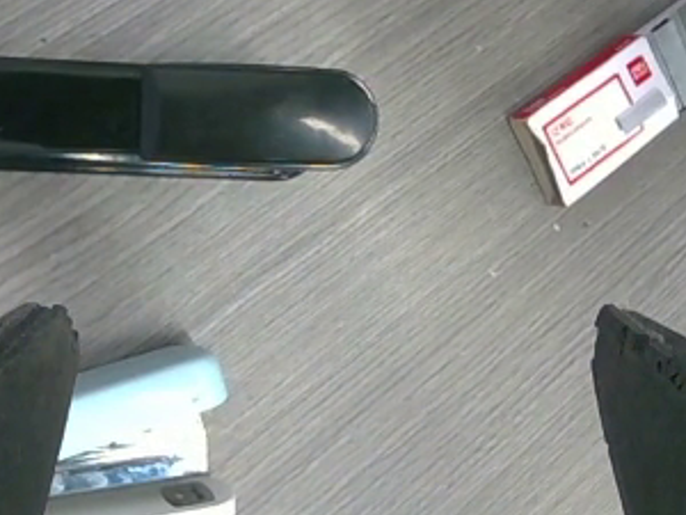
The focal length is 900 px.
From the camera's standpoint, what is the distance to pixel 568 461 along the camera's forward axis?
14.66 inches

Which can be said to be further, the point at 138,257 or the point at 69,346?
the point at 138,257

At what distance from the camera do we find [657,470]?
121 mm

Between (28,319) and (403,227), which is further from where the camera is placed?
(403,227)

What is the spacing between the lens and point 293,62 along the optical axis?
11.95 inches

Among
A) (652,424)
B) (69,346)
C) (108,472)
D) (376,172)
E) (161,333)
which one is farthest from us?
(376,172)

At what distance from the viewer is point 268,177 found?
0.300m

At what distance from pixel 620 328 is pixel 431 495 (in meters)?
0.225

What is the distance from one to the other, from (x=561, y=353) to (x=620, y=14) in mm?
140

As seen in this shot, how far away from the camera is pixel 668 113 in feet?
1.185

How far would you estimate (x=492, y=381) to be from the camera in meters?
0.352

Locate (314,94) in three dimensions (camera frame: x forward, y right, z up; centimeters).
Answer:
(23.7, -0.8, 4.3)

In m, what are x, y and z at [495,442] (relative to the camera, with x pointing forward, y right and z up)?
(0.355, 0.060, -0.072)

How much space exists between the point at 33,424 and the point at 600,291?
28.3cm

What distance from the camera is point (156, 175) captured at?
0.278 meters

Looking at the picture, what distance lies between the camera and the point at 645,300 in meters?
0.381

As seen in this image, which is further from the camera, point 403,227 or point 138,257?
point 403,227

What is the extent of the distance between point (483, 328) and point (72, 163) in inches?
6.92

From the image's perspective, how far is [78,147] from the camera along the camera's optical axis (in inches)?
9.06

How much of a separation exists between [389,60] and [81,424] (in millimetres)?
161

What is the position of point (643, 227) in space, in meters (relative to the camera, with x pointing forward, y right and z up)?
(0.377, 0.127, 0.013)

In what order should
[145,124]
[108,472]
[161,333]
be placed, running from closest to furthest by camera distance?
1. [145,124]
2. [108,472]
3. [161,333]

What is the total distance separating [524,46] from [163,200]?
0.499 feet
